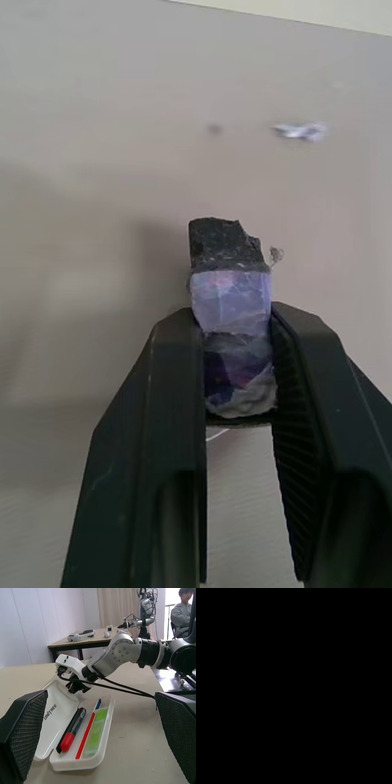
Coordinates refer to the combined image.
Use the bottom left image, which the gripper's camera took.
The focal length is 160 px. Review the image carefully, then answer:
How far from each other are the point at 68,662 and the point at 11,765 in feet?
1.100

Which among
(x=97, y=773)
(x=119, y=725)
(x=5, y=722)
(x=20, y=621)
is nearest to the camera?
(x=5, y=722)

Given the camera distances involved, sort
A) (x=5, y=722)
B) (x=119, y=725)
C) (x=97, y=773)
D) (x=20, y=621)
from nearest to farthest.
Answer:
(x=5, y=722)
(x=97, y=773)
(x=119, y=725)
(x=20, y=621)

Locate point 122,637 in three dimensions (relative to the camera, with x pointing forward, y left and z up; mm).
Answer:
(331, -50, 99)

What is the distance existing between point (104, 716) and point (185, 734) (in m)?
0.241

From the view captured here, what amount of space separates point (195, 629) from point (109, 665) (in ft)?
0.624

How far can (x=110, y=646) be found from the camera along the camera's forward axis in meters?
0.344

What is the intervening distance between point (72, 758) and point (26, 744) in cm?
18.3

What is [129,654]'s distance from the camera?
13.37 inches

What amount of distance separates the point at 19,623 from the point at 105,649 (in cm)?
82.6

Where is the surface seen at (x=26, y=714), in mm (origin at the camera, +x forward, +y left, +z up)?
(69, 31, -12)

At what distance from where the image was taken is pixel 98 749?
22.2cm

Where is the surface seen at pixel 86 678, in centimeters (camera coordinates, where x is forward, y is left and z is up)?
(37.9, 2.7, 1.7)

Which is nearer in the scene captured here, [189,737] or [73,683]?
[189,737]

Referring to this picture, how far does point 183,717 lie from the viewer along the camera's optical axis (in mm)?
74

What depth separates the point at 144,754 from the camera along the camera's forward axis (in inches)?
9.26

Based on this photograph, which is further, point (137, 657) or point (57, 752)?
point (137, 657)

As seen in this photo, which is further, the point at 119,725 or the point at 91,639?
the point at 91,639

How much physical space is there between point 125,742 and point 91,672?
0.584ft

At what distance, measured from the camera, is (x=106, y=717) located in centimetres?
30.0

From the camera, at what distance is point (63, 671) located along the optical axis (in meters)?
0.383

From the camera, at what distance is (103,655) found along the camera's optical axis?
1.154 feet

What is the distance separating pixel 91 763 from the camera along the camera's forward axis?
0.215 m
